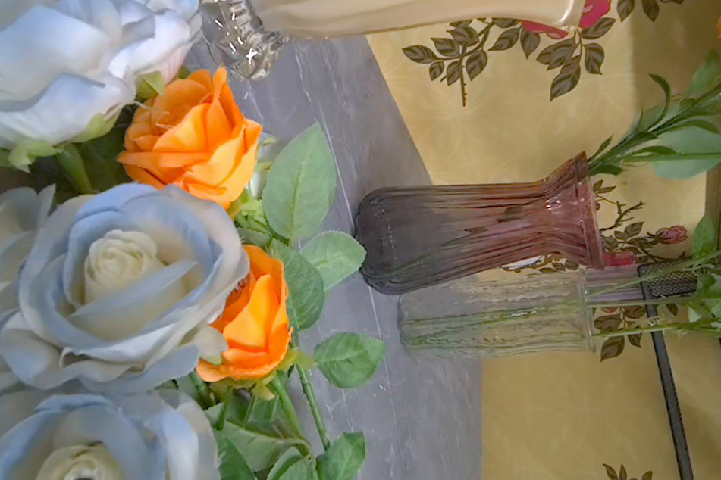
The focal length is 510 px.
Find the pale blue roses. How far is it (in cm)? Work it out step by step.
Position in the image: (116, 268)
Edges: (99, 387), (157, 190)
Apparent span = sqrt((157 - 99)^2 + (387 - 190)^2) = 205 px
Real span ≈ 6.4 cm
Depth = focal length * real span / apparent span = 510 * 6.4 / 205 = 15.9 cm
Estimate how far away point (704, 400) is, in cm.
75.4
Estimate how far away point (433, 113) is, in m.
0.732
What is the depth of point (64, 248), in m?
0.164
